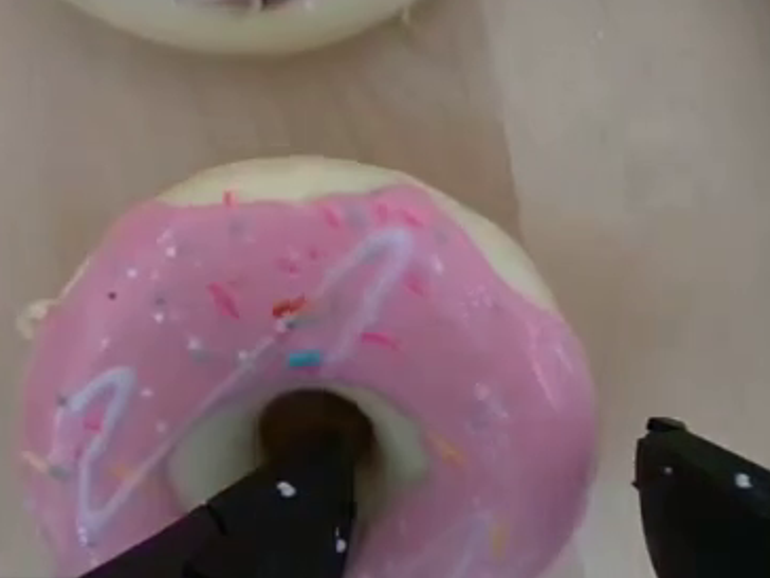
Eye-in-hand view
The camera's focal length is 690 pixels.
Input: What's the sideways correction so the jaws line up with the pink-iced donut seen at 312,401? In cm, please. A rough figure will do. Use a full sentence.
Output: Centering the tool tip on the pink-iced donut seen at 312,401 calls for a sideways translation of 3 cm left.
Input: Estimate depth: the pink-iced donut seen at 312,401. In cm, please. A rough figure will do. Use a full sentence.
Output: The camera depth at the pink-iced donut seen at 312,401 is 10 cm.
